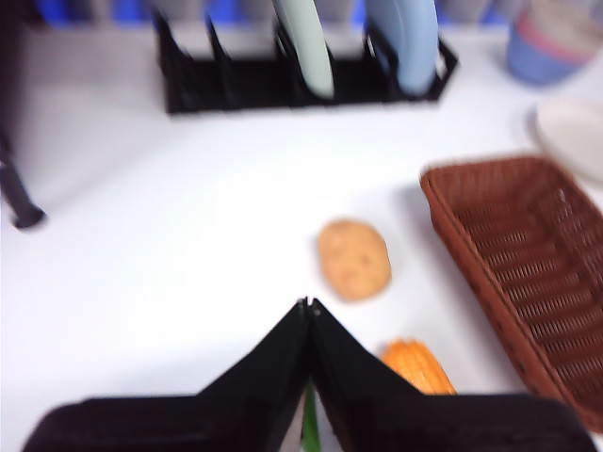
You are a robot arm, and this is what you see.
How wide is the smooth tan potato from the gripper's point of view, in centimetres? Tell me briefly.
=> Probably around 6.3 cm.
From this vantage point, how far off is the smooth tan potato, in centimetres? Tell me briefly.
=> The camera is 39.0 cm from the smooth tan potato.
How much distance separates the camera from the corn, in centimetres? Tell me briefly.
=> The corn sits about 34.3 cm away.
